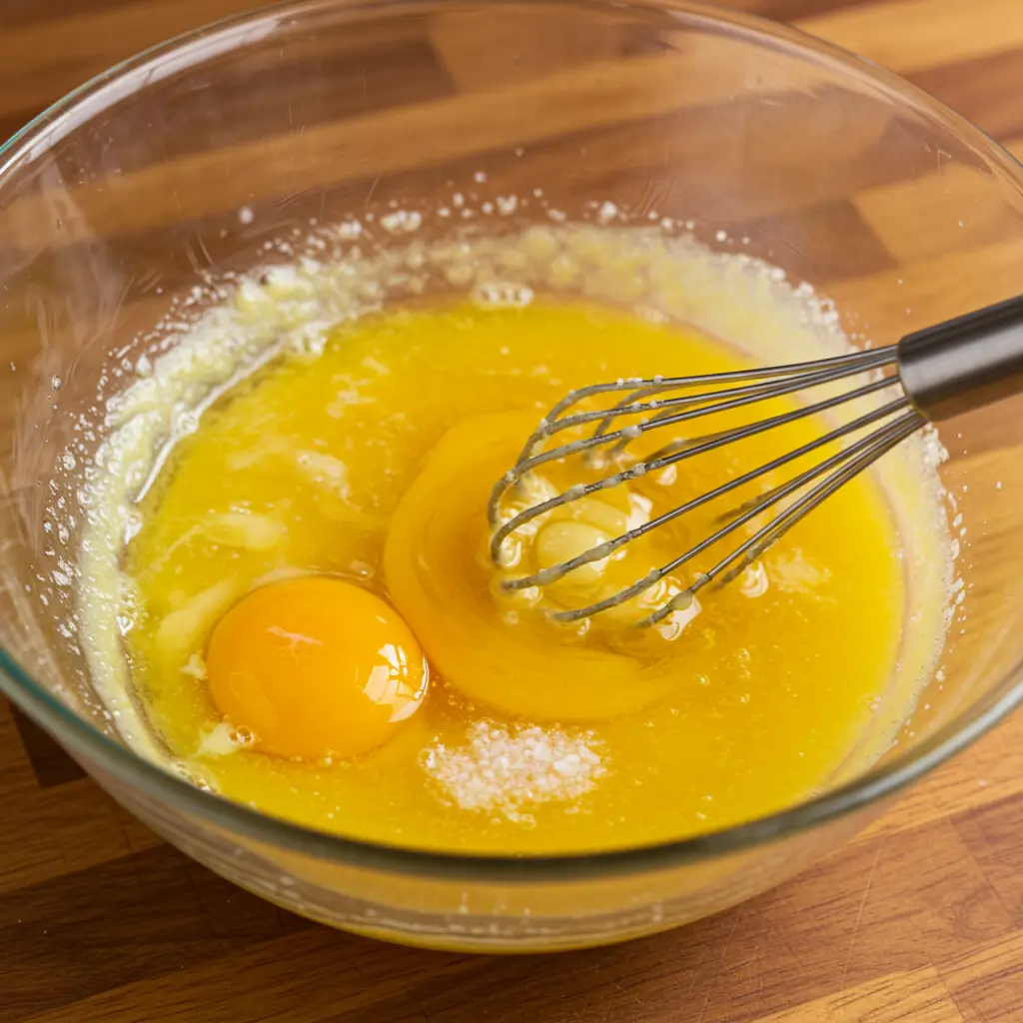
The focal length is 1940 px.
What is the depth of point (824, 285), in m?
0.413
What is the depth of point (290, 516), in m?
0.382
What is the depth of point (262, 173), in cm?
40.6
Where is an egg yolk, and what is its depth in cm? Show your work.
Location: (314, 669)
Opposite edges: (206, 656), (427, 681)
Size in pixels = √((427 - 206)² + (681 - 656)²) = 222 px
True size ≈ 4.0 cm
Depth = focal length · true size / size in pixels = 1940 · 4.0 / 222 = 35.0 cm
